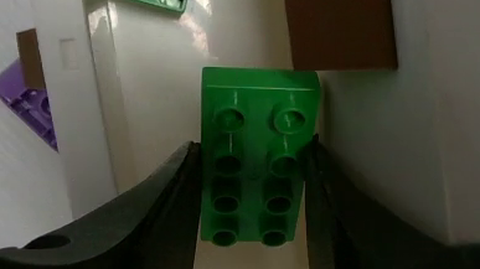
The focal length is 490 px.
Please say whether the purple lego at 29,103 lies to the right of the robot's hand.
no
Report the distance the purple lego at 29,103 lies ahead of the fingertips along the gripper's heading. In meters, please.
0.077 m
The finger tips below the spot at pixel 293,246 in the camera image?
no
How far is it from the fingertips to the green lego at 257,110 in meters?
0.024 m
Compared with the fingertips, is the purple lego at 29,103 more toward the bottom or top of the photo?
top
